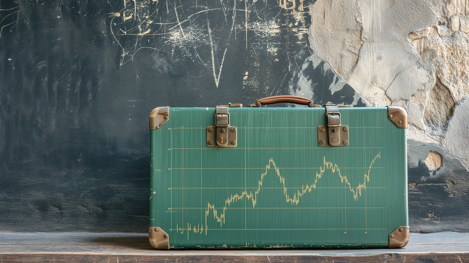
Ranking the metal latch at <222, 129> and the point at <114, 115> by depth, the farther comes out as the point at <114, 115>.
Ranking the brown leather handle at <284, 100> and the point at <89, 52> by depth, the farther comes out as the point at <89, 52>.
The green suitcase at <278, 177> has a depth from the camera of 62.2 cm.
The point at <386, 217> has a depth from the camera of 61.5 cm.
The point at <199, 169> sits 62.1 cm from the camera.
